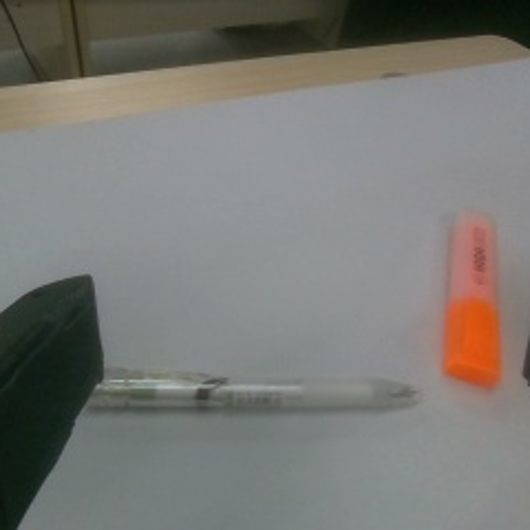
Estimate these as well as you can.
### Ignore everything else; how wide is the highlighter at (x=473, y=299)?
2 cm

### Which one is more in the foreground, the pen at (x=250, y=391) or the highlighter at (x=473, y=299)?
The pen

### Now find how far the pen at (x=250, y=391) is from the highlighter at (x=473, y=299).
12 cm

